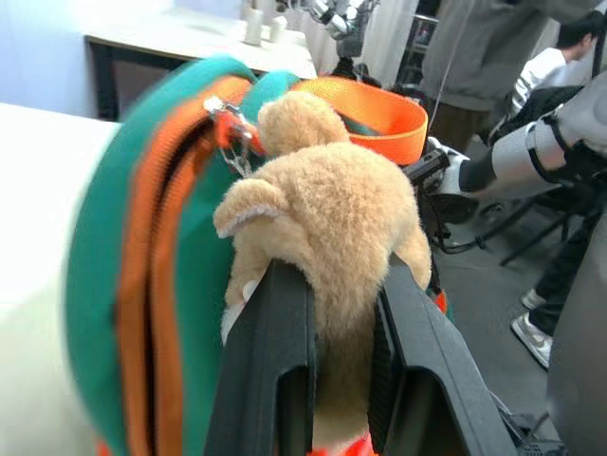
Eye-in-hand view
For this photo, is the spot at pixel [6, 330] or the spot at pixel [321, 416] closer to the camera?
the spot at pixel [321, 416]
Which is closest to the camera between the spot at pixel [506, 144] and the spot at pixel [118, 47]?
the spot at pixel [506, 144]
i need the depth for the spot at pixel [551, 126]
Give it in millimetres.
340 mm
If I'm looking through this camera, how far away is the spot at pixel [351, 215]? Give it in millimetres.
74 mm
